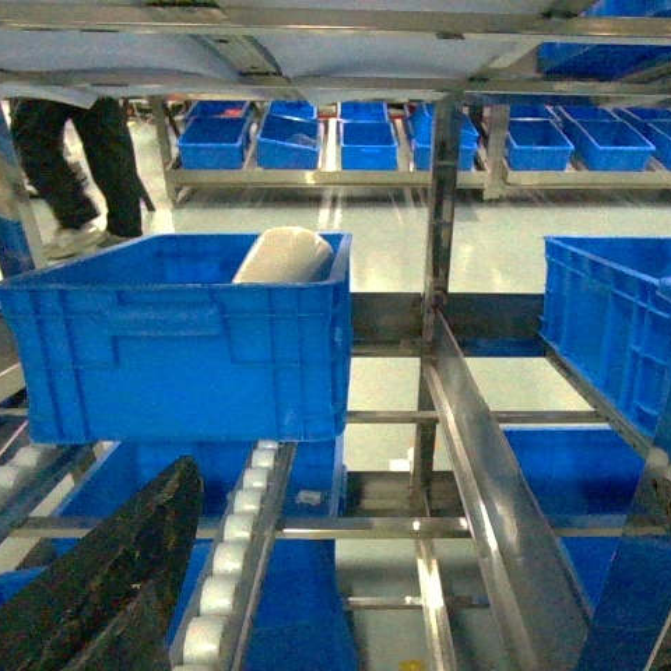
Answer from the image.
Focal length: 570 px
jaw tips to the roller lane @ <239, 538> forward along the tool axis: 9.2 inches
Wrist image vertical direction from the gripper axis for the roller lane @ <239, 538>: down
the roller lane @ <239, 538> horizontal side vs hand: left
